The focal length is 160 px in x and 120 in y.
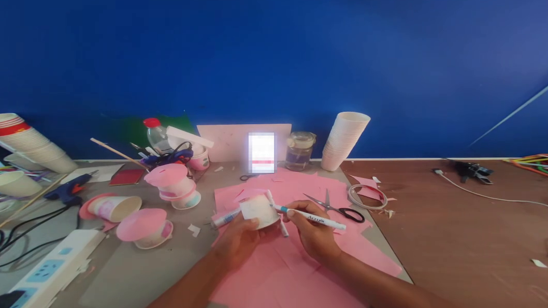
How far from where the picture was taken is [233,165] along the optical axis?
538 millimetres

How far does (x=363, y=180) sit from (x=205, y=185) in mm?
448

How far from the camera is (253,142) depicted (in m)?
0.462

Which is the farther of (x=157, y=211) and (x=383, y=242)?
(x=383, y=242)

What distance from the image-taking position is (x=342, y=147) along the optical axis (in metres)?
0.445

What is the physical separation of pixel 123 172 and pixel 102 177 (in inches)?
2.18

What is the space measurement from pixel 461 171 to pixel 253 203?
65.7cm

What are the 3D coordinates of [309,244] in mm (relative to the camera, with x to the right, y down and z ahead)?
(52, 180, 263)

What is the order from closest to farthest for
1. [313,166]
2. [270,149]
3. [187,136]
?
1. [187,136]
2. [270,149]
3. [313,166]

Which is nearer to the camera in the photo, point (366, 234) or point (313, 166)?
point (366, 234)

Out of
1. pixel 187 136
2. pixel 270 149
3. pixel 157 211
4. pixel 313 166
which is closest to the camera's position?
pixel 157 211

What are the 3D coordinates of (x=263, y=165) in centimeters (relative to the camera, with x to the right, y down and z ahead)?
(-3.1, 4.4, 47.8)

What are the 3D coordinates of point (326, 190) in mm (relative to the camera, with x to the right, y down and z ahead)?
(136, 129, 457)

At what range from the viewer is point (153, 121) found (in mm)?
372

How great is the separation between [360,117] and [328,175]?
236 mm

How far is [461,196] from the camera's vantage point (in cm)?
47.2

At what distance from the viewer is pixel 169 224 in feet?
1.167

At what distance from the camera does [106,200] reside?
353 mm

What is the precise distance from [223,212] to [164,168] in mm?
191

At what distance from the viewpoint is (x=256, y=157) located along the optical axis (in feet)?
1.549

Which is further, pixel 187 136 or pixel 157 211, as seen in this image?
pixel 187 136

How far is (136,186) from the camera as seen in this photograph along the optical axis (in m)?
0.454

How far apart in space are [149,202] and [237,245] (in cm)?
28.7
